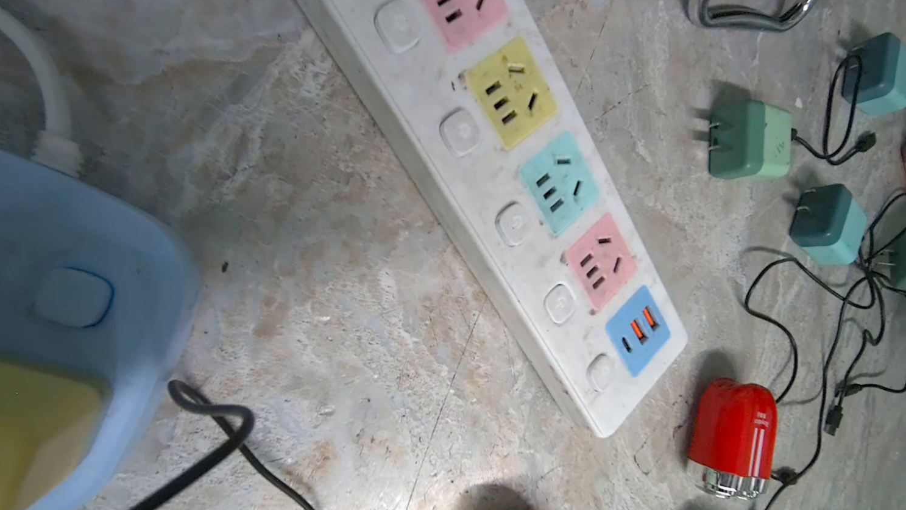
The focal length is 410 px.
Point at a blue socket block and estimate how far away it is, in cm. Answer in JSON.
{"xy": [639, 332], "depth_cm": 21.8}
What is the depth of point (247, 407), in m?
0.169
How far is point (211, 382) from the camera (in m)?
0.163
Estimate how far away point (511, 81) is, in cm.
17.8
